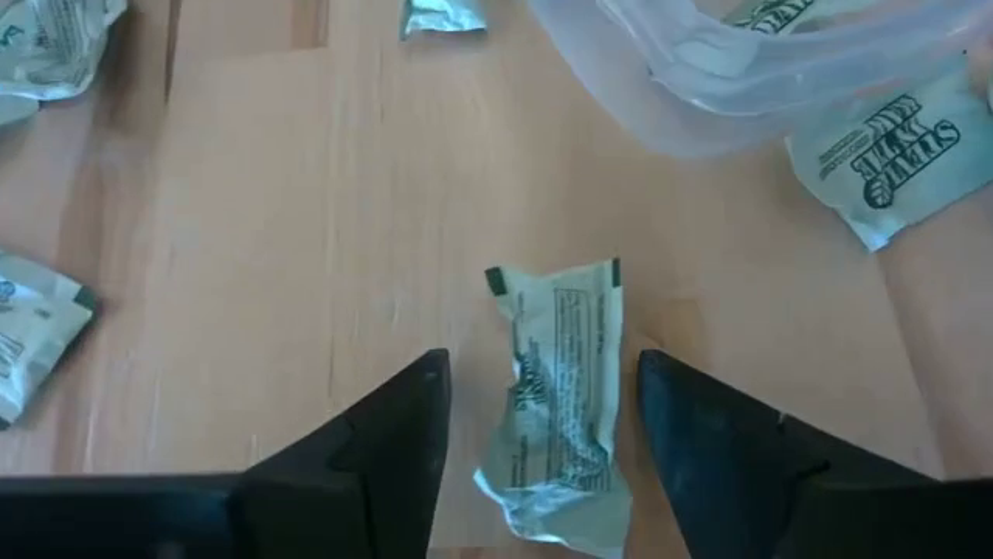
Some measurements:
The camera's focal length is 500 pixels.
From the tips of the fingers, how far is it to the crinkly pale-green wrapped packet at (554, 399)?
approximately 1.0cm
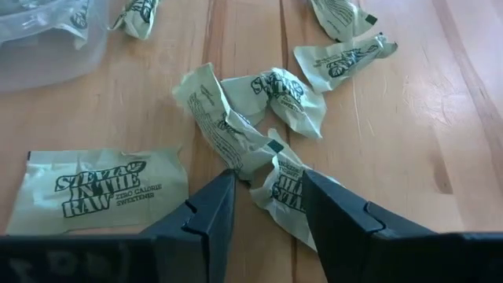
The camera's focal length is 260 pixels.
From the tips of the fingers, how far is it to the crumpled packet at (286, 185)?
approximately 0.5cm
